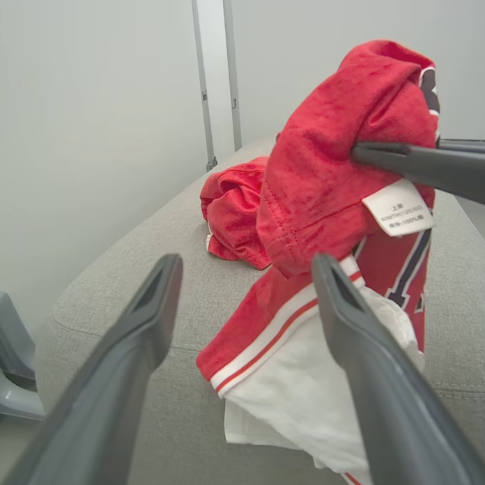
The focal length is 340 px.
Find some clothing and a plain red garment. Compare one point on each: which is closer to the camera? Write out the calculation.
Clothing: at (370, 105), depth: about 17.2 cm
Plain red garment: at (231, 190), depth: about 37.8 cm
Compare the depths: 17.2 < 37.8
Closer to the camera: clothing
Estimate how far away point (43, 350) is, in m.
0.38
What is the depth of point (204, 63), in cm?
134.7
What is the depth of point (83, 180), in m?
0.79
